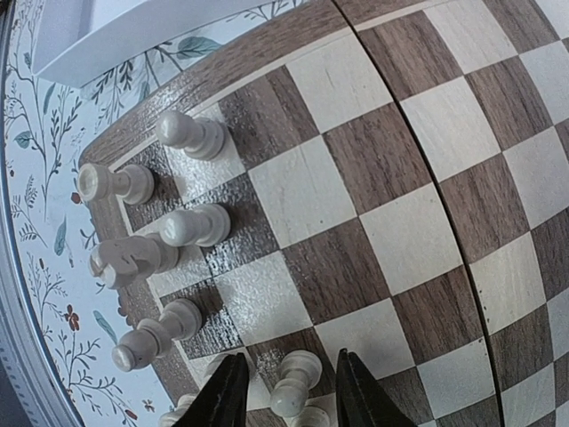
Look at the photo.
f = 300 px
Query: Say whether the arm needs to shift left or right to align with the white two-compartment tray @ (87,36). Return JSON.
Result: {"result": "left"}
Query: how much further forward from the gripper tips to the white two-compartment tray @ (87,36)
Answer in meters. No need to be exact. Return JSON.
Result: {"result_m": 0.08}
